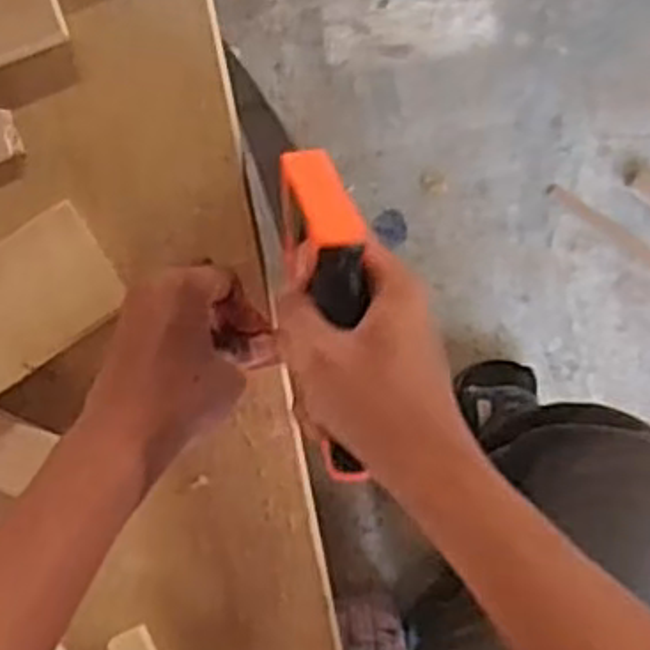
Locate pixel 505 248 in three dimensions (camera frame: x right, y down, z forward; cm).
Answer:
(23.0, -9.9, 134.0)

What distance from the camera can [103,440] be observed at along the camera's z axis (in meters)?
0.448

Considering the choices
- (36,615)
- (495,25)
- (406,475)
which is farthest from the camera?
(495,25)

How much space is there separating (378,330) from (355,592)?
3.072 feet

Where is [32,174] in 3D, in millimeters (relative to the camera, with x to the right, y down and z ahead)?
(-172, -88, 580)

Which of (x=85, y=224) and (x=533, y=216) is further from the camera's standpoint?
(x=533, y=216)

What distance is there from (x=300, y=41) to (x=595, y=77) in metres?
0.382

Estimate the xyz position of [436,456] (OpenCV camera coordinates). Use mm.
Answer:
(45, 53, 425)

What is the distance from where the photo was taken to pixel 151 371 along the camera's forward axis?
0.480 m

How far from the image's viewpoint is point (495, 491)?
16.35 inches

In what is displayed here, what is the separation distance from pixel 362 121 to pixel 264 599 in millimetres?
867

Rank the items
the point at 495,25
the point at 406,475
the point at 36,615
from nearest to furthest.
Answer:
the point at 36,615, the point at 406,475, the point at 495,25

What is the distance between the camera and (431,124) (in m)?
1.335

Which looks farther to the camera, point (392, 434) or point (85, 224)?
point (85, 224)

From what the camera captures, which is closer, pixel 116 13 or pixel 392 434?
pixel 392 434

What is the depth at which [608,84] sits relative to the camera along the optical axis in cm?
133.4

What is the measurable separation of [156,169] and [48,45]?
0.311 feet

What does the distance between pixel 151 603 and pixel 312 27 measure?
94.2 centimetres

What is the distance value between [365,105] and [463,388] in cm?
38.6

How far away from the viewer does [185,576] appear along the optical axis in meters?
0.583

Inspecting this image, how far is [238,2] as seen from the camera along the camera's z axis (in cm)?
134.2

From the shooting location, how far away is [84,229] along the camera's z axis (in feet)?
1.849

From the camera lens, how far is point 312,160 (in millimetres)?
528
